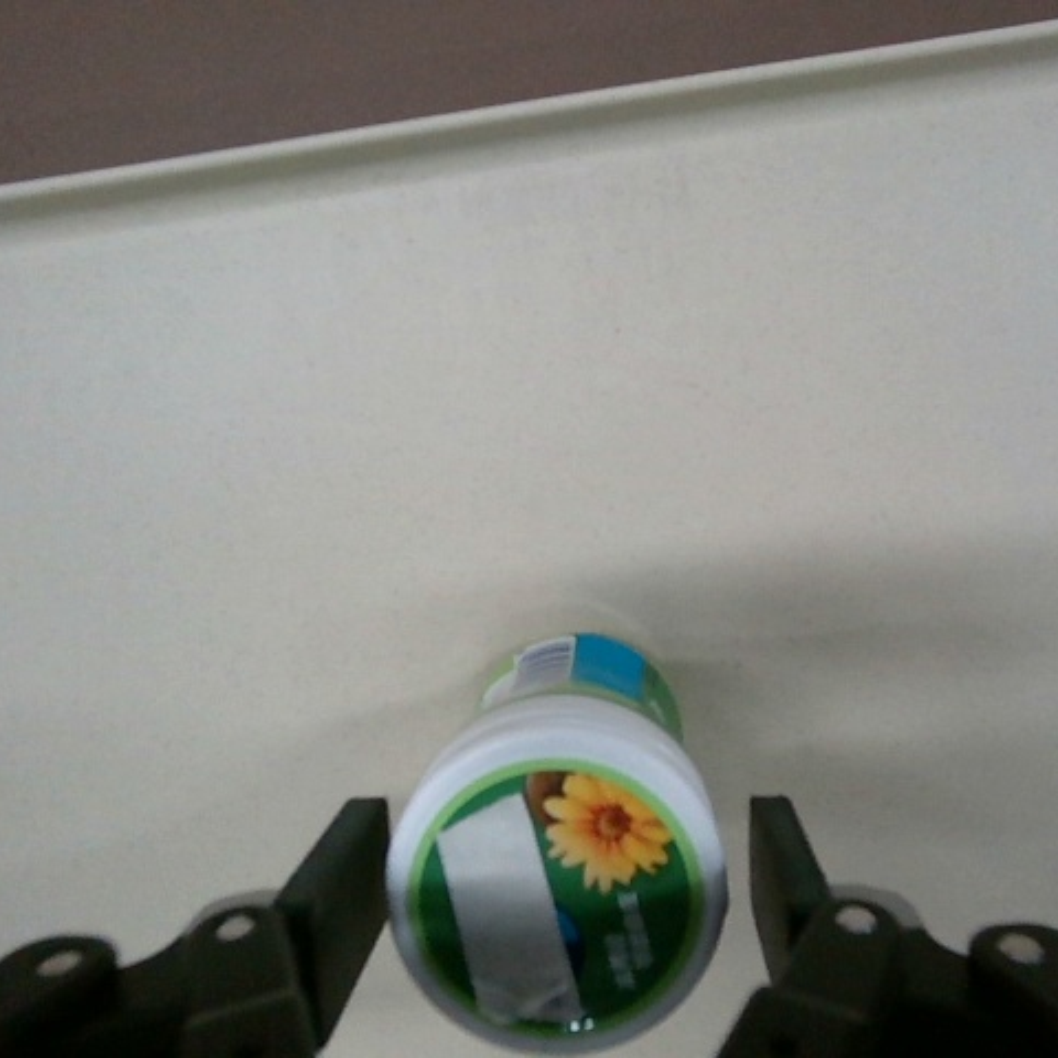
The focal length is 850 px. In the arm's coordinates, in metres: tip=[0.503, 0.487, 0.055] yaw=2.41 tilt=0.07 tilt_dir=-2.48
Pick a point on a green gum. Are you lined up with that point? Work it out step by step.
Green gum: at (565, 882)
Spot straight below the gripper: (571, 821)
Offset right in the picture ~ 0.001 m
Offset up in the picture ~ -0.001 m
Picture right, in the arm's axes = (cos(yaw), sin(yaw)) = (cos(2.41), sin(2.41)) = (-0.744, 0.668)
Picture up, in the arm's axes = (-sin(yaw), cos(yaw)) = (-0.668, -0.744)
Move = offset right * picture right + offset up * picture up = 0.001 * (-0.744, 0.668) + (-0.001) * (-0.668, -0.744) = (0.000, 0.001) m
New position = tip + move = (0.503, 0.487) + (0.000, 0.001) = (0.503, 0.488) m
Length of the move = sqrt(0.000**2 + 0.001**2) = 0.001 m
Lined up (within 0.02 m)? 0.001 < 0.02, so yes
